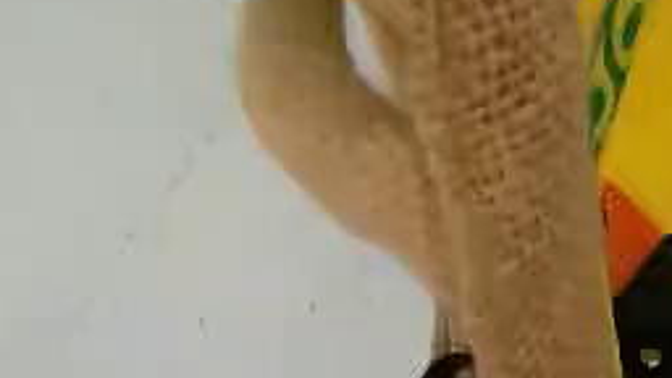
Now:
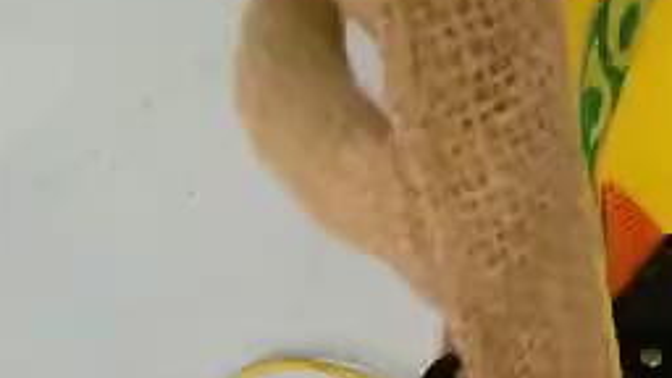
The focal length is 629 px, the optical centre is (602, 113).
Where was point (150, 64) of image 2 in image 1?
[119, 194]
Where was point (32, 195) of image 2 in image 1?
[39, 353]
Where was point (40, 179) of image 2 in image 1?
[42, 336]
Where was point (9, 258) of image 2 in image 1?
out of view
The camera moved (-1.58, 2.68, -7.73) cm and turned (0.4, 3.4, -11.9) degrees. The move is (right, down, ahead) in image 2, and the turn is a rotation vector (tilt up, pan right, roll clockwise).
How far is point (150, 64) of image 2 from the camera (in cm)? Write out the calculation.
Match in image 1: (119, 194)
Lens distortion: small
With the camera's turn undone = (119, 194) rotated by (-0.4, -3.4, 11.9) degrees = (49, 92)
Shift in x = 49 - 150 = -101 px
Pixels from centre = 49 - 602 = -553 px
Depth = (focal length * move right - pixels from centre * move ahead) / shift = (629 * (-1.58) - (-553) * (-7.73)) / (-101) = (-993.82 - 4274.69) / (-101) = -5268.51 / (-101) = 52.2 cm
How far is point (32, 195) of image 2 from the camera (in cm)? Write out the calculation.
Match in image 1: (39, 353)
Lens distortion: too large to triangulate
Depth: about 57.3 cm
